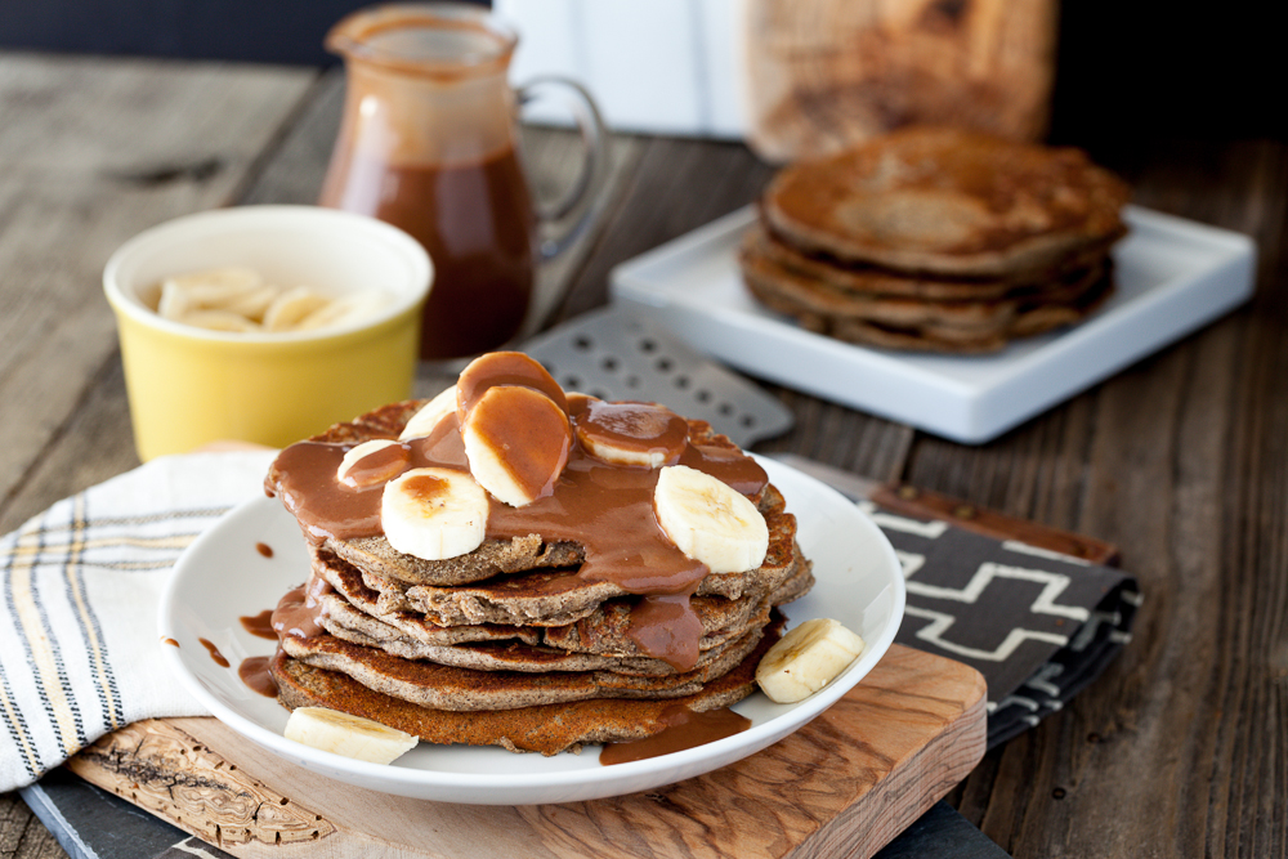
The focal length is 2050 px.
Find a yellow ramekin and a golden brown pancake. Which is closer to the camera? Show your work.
Yellow ramekin: pixel (263, 363), depth ≈ 71.6 cm
Golden brown pancake: pixel (946, 204), depth ≈ 85.4 cm
Compare the depths: 71.6 < 85.4
Answer: yellow ramekin
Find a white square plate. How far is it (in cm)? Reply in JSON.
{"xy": [925, 381], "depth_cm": 79.9}
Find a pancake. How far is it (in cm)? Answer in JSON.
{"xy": [528, 585], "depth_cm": 54.0}
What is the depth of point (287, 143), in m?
1.082
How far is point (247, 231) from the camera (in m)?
0.784
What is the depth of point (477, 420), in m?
0.549
